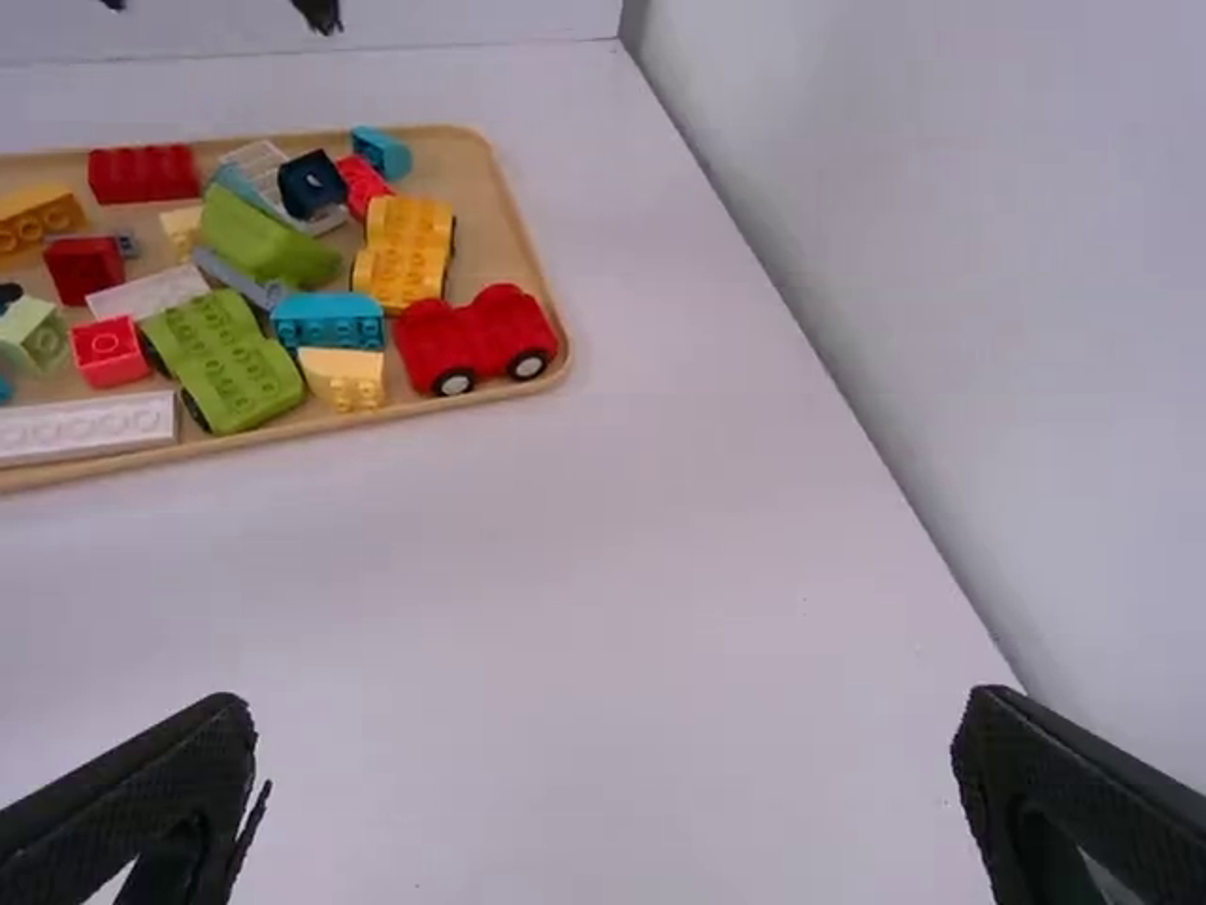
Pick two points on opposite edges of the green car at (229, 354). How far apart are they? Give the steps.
Actual size ~ 5.6 cm
Edges: (180, 392), (260, 332)
Size in pixels = sqrt((260 - 180)**2 + (392 - 332)**2) = 100 px
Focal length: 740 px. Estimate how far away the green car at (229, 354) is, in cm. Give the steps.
Distance from the camera = focal length * actual size / size in pixels = 740 * 5.6 / 100 = 41.4 cm
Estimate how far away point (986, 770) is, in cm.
8.8
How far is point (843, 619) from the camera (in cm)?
42.6
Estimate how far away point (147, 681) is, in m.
0.35
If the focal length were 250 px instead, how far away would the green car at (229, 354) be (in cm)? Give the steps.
Distance from the camera = focal length * actual size / size in pixels = 250 * 5.6 / 100 = 14.0 cm
